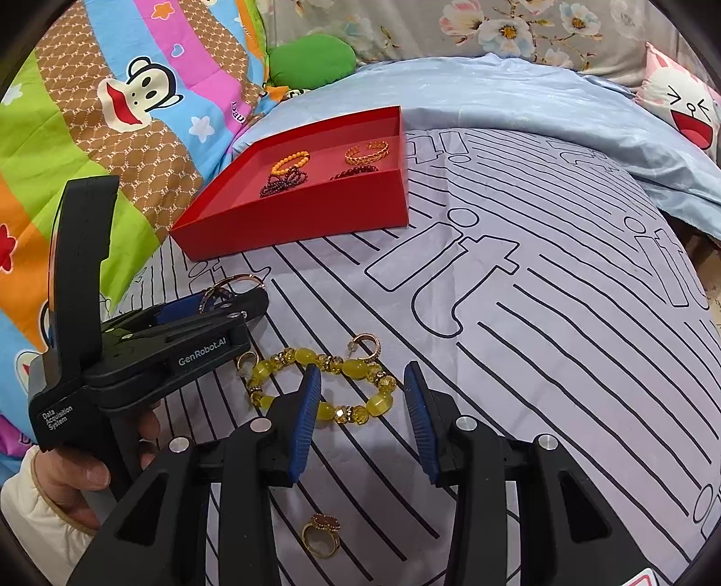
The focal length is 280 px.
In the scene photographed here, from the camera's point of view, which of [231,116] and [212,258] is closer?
[212,258]

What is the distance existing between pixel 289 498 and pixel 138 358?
9.5 centimetres

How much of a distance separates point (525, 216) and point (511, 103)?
29.3 cm

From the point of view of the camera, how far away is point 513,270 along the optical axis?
0.519 ft

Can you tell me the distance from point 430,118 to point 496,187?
0.654ft

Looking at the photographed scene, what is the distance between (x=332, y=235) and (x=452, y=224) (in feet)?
0.313

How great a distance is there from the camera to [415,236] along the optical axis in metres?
0.199

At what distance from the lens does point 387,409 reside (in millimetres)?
128

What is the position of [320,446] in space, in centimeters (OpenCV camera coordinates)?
(-2.1, 7.2, 12.6)

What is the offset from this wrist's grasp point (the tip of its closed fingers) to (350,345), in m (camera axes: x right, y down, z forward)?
(-0.008, -0.013, 0.025)

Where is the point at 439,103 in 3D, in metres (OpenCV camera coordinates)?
(0.119, -0.309, 0.339)

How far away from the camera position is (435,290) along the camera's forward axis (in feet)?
0.543

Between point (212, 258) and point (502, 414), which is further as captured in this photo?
point (212, 258)

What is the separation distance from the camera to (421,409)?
8.8 cm

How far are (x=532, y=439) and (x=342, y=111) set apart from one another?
49.9 cm

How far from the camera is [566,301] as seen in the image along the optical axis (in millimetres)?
134

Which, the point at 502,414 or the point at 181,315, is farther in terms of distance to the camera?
the point at 181,315

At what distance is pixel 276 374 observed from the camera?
0.158m

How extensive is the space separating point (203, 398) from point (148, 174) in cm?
40.2

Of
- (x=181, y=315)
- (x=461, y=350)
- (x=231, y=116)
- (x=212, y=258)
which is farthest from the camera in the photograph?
(x=231, y=116)

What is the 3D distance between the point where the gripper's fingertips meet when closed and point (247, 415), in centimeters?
7.6

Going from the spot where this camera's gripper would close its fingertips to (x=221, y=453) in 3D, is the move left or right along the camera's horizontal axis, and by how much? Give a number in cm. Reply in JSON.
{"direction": "left", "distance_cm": 4.4}

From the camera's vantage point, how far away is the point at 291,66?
69.0 cm

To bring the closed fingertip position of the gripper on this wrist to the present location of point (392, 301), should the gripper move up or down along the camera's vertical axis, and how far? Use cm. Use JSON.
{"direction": "up", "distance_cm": 3.8}

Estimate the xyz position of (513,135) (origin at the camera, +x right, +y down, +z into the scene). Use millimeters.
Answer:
(206, -228, 288)

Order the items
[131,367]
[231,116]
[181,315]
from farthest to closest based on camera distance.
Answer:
[231,116] → [181,315] → [131,367]

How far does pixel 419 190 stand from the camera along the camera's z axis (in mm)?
238
